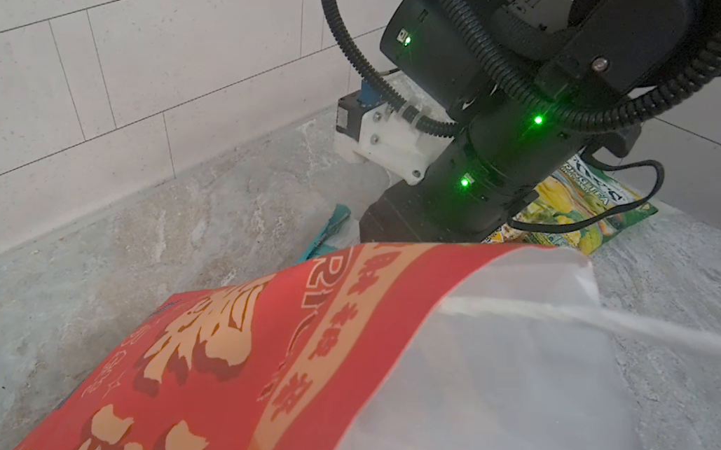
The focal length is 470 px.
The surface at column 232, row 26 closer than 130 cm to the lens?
Yes.
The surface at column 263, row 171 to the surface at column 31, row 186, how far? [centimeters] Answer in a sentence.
The distance from the surface at column 263, row 171 to the surface at column 31, row 186 is 25.9 cm.
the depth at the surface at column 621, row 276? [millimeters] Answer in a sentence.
The depth of the surface at column 621, row 276 is 517 mm.
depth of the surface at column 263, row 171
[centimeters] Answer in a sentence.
The camera sees the surface at column 263, row 171 at a depth of 55.0 cm.
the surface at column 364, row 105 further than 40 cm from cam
No.
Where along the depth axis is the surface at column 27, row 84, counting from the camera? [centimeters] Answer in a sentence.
Relative to the camera, the surface at column 27, row 84 sits at a depth of 40.5 cm.
